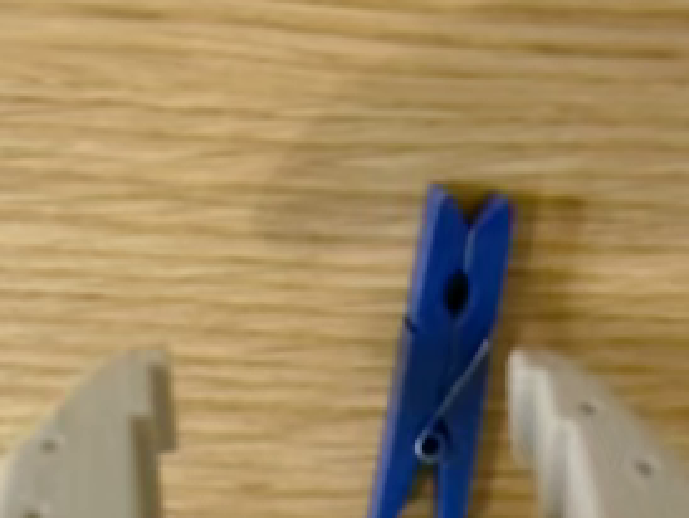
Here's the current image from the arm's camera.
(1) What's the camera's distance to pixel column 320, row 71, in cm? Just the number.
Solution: 12.4
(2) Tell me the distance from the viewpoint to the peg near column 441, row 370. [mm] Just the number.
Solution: 127
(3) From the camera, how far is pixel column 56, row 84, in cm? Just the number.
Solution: 12.5
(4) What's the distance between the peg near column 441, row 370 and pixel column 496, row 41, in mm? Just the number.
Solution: 37
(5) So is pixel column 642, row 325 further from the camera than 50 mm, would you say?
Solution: yep
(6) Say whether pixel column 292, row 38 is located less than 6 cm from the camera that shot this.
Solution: nope
